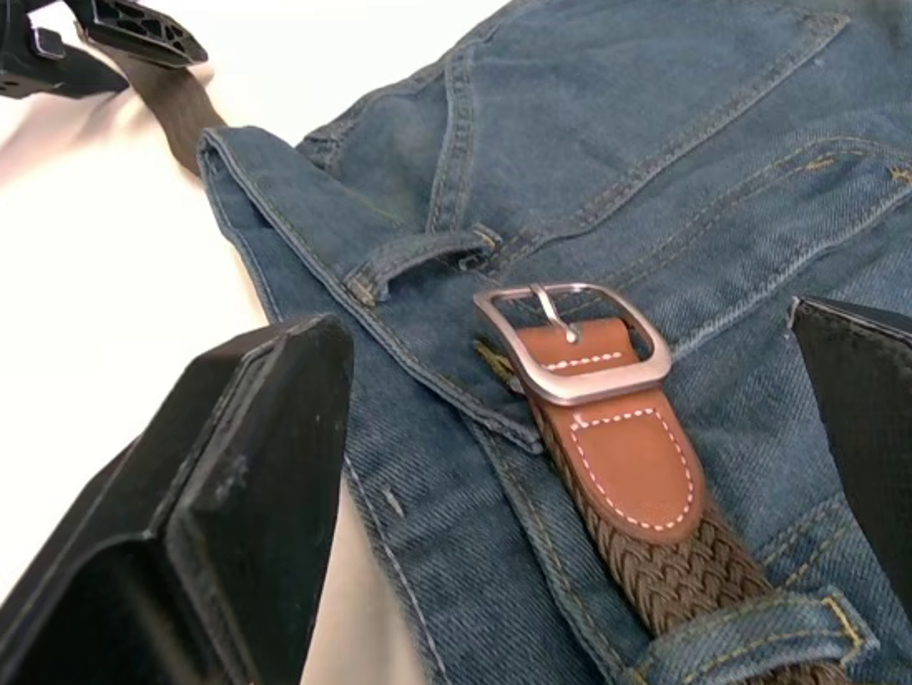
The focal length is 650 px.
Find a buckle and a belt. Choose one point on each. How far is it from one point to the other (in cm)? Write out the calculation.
Buckle: at (565, 389), depth ~ 14.6 cm
Belt: at (623, 456), depth ~ 14.0 cm
Difference in the image plane ~ 1.8 cm
Depth difference = 14.6 - 14.0 = 0.6 cm
Straight-line distance = sqrt(difference in the image plane**2 + depth difference**2) = sqrt(1.8**2 + 0.6**2) = 1.9 cm
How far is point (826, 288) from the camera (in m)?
0.179
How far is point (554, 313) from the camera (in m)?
0.172
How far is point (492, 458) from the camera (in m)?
0.157
